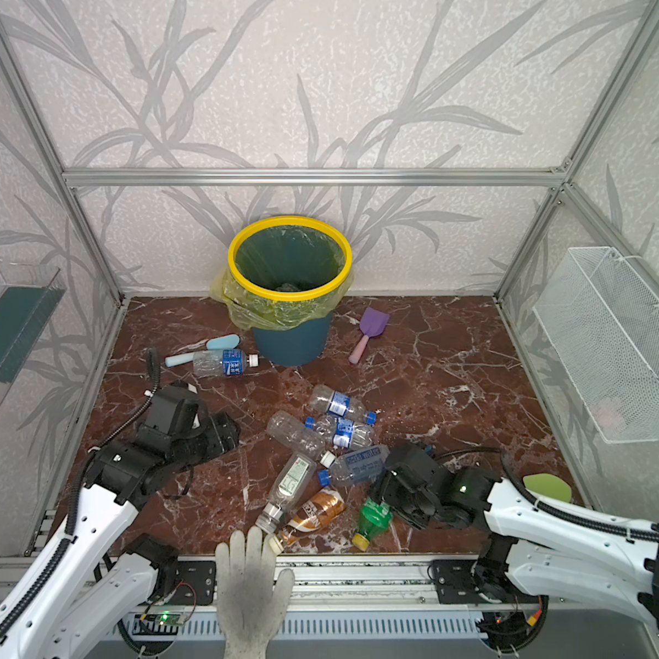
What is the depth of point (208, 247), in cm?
115.8
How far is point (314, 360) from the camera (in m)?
1.087
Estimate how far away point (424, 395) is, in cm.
101.9
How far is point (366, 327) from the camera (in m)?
1.160
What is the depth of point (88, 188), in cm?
101.3
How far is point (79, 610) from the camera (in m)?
0.526
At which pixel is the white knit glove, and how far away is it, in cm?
(250, 594), 73.6 cm
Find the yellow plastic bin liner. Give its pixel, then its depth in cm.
(264, 289), 82.5 cm
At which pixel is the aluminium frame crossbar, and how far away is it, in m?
(71, 177), 0.961 m
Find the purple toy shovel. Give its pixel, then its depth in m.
(373, 323), 1.166 m
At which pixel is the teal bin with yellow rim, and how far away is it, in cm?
(274, 257), 102.3 cm
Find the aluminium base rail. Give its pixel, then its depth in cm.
(322, 580), 76.5 cm
